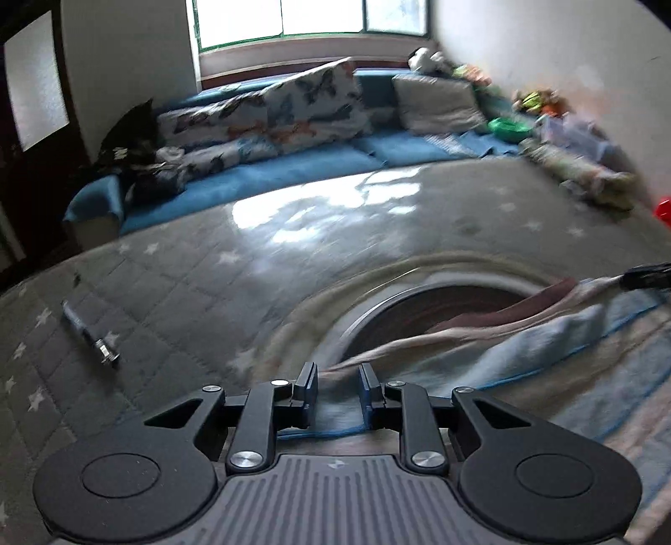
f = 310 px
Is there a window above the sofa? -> Yes, there is a window above the sofa.
How far is the point @ [524, 339] from me, looking through this camera in centimetres? Digits only. -> 18.0
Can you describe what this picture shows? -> A black two-fingered gripper faces a grey star-patterned quilted surface with a pen-like object and striped cloth on it, with a blue sofa holding pillows and assorted items under a window behind.
For the log: distance between the pen @ [89, 335] and the grey quilted mat @ [201, 285] in centimetres? Digits only. -> 11.7
distance from camera to pixel [500, 127] in centimetres? Digits only. -> 148.2
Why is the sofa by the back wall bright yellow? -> It's actually blue.
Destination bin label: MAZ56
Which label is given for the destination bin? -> MAZ56
